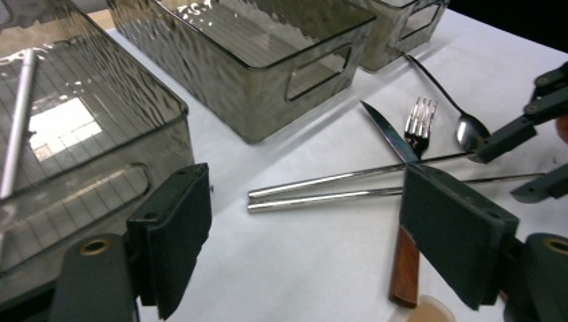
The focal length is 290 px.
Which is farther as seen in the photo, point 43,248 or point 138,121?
point 138,121

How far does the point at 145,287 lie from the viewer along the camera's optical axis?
2.71 inches

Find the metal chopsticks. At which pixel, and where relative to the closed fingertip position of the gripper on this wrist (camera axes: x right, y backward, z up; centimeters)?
(323,197), offset (2.0, -10.7, -2.0)

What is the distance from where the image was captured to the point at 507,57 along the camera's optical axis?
0.40 m

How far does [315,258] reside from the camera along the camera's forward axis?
0.20 meters

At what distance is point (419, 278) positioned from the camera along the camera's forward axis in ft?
0.63

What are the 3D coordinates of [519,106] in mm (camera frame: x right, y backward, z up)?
(271, -332, 63)

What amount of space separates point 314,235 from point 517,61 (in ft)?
1.34

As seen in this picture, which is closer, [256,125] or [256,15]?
[256,125]

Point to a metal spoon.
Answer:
(468, 132)

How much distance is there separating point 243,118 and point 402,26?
215 millimetres

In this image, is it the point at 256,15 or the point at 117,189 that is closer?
the point at 117,189

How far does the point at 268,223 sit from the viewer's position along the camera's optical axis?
0.21 meters

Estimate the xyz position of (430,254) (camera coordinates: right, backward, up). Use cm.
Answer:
(4.5, -8.8, -2.8)

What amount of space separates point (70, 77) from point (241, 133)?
7.27 inches

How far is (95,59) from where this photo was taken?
26.6 cm

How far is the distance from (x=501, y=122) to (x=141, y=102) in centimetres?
35.4

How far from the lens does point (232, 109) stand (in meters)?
0.24

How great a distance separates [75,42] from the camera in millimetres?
293
